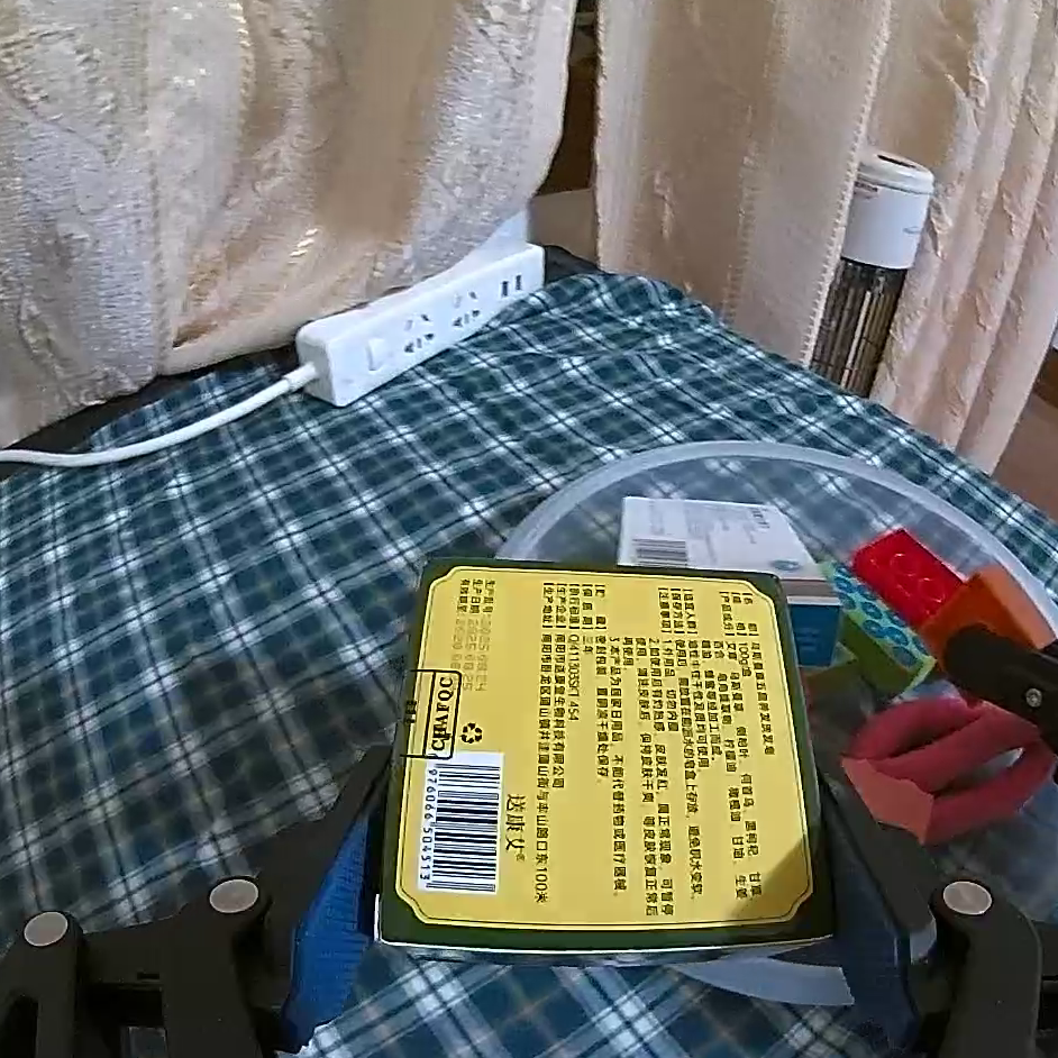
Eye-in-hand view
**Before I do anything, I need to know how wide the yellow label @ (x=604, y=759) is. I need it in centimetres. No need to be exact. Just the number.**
6

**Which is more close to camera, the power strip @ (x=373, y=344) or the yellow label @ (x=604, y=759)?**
yellow label

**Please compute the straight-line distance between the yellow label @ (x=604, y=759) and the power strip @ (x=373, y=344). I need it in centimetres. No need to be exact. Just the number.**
33

